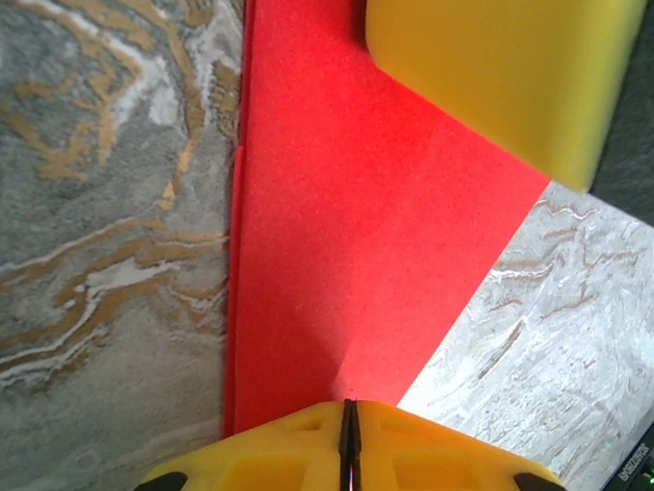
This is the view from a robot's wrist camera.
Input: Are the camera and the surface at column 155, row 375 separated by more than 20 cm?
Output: no
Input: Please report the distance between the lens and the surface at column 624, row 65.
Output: about 4 cm
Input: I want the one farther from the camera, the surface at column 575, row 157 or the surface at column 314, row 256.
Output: the surface at column 314, row 256
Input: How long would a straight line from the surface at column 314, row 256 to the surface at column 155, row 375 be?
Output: about 3 cm
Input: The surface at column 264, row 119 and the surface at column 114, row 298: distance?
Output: about 3 cm
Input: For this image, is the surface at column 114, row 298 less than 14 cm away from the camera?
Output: yes
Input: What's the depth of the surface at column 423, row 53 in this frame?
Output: about 6 cm
